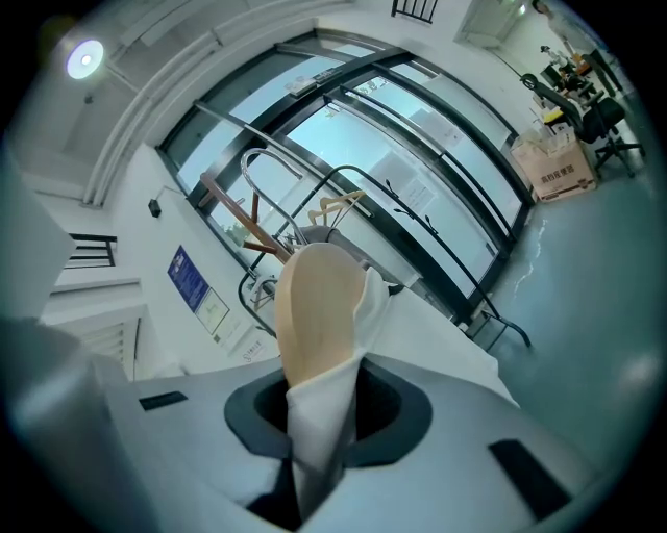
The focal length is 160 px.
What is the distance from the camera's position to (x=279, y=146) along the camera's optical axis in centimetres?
107.5

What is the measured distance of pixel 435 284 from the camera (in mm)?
1114

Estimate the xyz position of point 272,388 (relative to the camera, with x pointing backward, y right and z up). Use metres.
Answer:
(-0.061, -0.029, -0.056)

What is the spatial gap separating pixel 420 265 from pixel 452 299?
42.3 centimetres

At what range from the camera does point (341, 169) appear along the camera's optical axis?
0.77 metres

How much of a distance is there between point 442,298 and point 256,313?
1369 mm

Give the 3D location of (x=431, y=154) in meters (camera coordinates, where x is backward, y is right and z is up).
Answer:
(-1.048, 0.857, 1.009)

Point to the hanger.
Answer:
[319, 311]

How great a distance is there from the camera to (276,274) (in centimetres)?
119.6

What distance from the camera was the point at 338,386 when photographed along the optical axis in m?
0.08

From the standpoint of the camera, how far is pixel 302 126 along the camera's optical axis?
3.806 ft

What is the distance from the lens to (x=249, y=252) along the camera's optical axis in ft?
4.03

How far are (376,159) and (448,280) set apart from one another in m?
1.16

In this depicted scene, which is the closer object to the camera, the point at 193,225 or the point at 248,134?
the point at 193,225

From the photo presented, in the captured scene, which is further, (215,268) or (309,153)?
(309,153)

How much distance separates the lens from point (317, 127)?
1152mm

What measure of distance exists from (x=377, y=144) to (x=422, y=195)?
1.936 feet

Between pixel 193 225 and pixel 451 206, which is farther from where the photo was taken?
pixel 451 206
